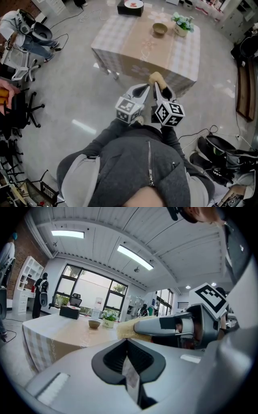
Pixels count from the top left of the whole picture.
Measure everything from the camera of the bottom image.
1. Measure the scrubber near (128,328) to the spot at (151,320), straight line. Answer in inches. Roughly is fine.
roughly 2 inches
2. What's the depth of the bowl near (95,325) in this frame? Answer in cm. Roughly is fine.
Approximately 47 centimetres.
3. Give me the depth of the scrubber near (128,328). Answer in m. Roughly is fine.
Approximately 0.13 metres.
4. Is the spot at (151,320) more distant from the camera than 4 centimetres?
yep
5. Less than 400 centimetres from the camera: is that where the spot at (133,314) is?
yep
